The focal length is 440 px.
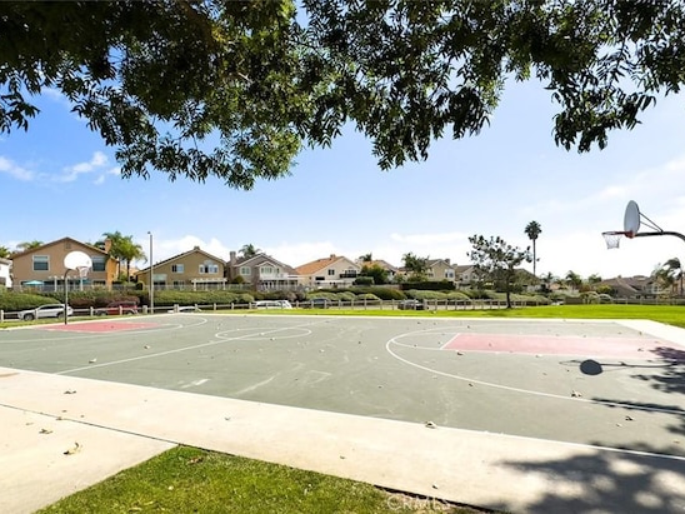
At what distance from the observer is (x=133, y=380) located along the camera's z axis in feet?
30.1

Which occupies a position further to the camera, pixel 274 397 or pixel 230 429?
pixel 274 397

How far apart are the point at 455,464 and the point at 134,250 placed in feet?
226

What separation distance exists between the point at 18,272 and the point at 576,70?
6396 centimetres

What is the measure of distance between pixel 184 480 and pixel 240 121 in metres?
3.86

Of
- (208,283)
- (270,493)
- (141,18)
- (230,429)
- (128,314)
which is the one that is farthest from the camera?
(208,283)

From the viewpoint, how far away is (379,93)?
13.7 ft

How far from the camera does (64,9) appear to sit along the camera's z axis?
2.41 metres

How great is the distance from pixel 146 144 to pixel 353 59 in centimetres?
249

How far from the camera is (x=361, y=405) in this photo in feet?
23.6

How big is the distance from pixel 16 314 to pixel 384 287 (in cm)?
4168

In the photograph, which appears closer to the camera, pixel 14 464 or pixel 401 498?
pixel 401 498

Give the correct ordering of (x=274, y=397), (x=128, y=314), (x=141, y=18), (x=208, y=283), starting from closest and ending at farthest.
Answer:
(x=141, y=18)
(x=274, y=397)
(x=128, y=314)
(x=208, y=283)

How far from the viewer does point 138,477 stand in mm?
4219

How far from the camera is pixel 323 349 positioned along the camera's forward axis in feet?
44.7

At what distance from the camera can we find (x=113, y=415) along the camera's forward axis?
6484mm

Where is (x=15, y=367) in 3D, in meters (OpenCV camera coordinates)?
(-8.20, 2.76, 10.87)

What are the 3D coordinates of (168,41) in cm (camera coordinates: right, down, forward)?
(-157, -193, 391)

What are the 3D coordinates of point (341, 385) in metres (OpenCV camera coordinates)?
(-0.01, 2.54, 8.62)

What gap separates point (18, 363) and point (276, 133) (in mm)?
10708

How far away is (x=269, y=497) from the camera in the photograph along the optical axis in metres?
3.77

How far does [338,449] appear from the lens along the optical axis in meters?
5.05

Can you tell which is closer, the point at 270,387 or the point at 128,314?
the point at 270,387
